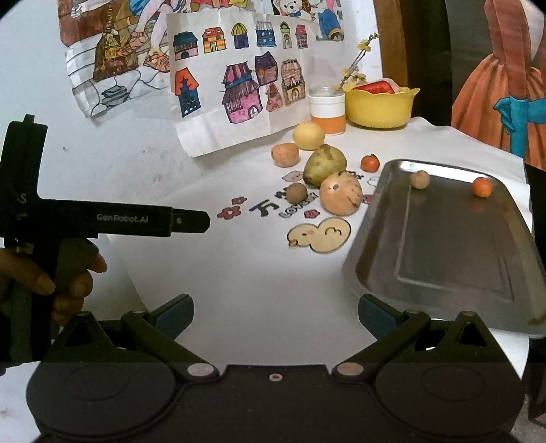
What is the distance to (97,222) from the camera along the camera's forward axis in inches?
5.32

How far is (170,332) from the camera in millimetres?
98

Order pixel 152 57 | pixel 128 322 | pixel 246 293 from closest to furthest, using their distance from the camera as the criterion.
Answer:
pixel 128 322
pixel 246 293
pixel 152 57

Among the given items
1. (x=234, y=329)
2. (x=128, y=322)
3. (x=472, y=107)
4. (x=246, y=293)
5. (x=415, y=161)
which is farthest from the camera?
(x=472, y=107)

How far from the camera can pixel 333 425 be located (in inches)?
1.50

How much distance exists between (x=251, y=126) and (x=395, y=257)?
1.172 feet

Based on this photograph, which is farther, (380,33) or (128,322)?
(380,33)

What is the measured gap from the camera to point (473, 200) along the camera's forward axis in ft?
0.887

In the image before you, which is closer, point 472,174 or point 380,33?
point 472,174

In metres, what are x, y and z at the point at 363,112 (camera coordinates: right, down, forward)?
(0.203, -0.285, 0.520)

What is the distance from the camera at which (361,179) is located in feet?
1.179

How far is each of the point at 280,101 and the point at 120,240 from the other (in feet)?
1.298

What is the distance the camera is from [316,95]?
0.497m

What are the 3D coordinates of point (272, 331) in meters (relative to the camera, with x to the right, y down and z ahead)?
(-0.003, 0.074, 0.188)

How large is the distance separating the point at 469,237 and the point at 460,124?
738mm

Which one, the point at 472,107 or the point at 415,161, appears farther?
the point at 472,107

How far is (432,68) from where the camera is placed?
0.611 metres

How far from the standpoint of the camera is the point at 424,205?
0.281m

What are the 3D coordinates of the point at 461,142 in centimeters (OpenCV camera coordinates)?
(43.1, -21.4, 44.7)

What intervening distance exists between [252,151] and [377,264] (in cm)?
35.3

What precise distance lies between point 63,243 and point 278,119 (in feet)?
1.486

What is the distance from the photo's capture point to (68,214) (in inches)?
4.88

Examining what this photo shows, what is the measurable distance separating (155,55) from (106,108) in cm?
11.1
